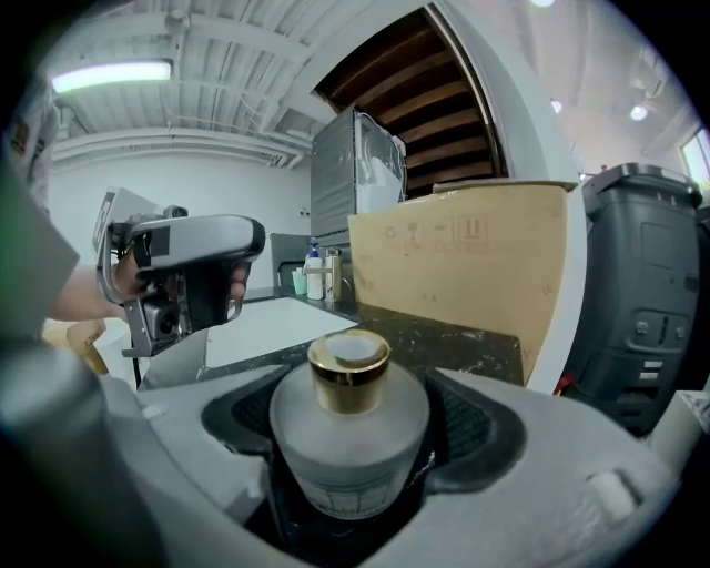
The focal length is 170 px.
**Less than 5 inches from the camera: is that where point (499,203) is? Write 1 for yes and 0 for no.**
0

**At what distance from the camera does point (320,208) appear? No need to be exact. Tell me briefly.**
About 45 inches.

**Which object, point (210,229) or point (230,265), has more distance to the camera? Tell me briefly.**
Point (230,265).

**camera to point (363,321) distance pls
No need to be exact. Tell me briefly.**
Depth: 15 inches.

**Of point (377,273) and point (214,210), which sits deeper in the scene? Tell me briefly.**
Point (214,210).

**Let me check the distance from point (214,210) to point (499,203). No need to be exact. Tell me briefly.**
Roughly 113 inches in a straight line.

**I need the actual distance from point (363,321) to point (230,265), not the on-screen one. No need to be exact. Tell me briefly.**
It's about 12 inches.

